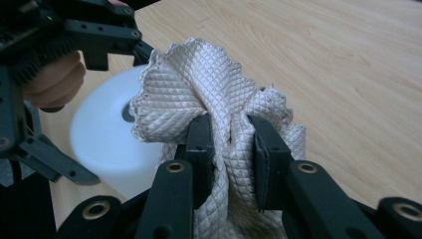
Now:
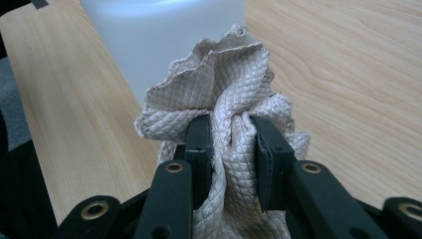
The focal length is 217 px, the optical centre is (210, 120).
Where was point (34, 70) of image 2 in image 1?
[56, 114]
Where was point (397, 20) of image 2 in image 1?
[390, 91]
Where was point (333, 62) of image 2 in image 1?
[324, 133]
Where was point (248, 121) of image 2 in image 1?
moved
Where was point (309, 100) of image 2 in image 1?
hidden
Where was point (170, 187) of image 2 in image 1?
on the gripper
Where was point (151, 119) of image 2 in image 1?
moved
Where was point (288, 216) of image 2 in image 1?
on the gripper
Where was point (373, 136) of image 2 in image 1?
hidden
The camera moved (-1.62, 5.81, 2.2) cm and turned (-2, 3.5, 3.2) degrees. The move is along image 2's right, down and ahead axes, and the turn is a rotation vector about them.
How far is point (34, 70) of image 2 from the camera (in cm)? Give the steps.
Match in image 1: (56, 114)
Lens distortion: small
With the camera's turn undone = (56, 114) rotated by (2, -3.5, -3.2) degrees = (35, 115)
Disparity in y = 115 - 70 = 45 px
Pixels from centre = 115 - 120 = -5 px
Depth = (focal length * move down - pixels from centre * move ahead) / disparity = (217 * 5.81 - (-5) * 2.2) / 45 = (1260.77 - (-11)) / 45 = 1271.77 / 45 = 28.3 cm
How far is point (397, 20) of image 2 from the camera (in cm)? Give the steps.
Match in image 1: (390, 91)
Lens distortion: small
With the camera's turn undone = (390, 91) rotated by (2, -3.5, -3.2) degrees = (368, 76)
Disparity in y = 76 - 20 = 56 px
Pixels from centre = 76 - 120 = -44 px
Depth = (focal length * move down - pixels from centre * move ahead) / disparity = (217 * 5.81 - (-44) * 2.2) / 56 = (1260.77 - (-96.8)) / 56 = 1357.57 / 56 = 24.2 cm
